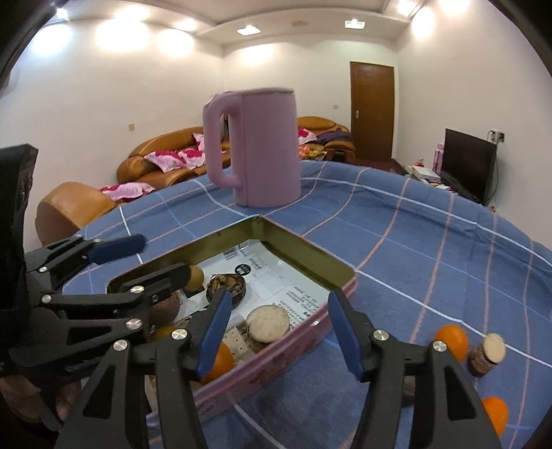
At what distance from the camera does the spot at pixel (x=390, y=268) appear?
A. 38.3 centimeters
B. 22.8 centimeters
B

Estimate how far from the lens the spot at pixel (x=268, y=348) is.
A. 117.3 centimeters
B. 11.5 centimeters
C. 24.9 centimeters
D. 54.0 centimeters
B

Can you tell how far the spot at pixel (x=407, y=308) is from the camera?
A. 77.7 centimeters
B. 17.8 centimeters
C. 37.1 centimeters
B

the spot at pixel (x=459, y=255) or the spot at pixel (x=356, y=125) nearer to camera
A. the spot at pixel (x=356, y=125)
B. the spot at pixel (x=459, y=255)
B

